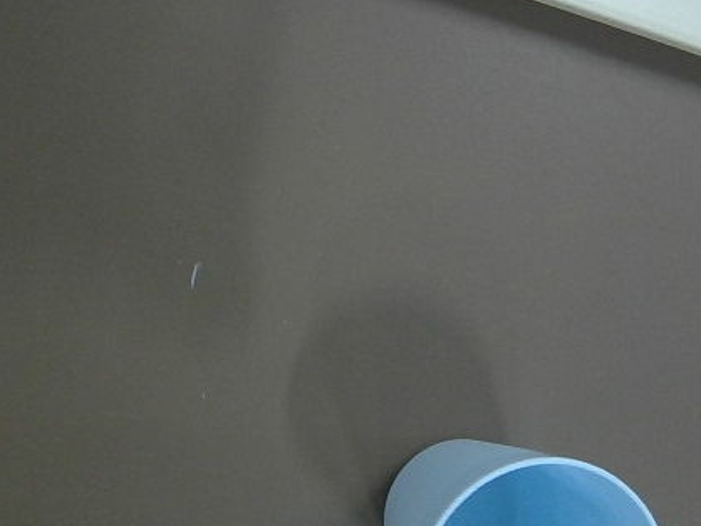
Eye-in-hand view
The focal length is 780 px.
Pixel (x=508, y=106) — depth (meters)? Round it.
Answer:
roughly 0.30 m
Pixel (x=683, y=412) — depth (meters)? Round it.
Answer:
roughly 0.31 m
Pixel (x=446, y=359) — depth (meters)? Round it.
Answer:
roughly 0.29 m
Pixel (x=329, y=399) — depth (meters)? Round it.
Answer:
roughly 0.29 m
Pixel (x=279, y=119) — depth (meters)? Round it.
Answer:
roughly 0.29 m
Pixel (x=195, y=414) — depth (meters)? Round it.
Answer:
roughly 0.28 m
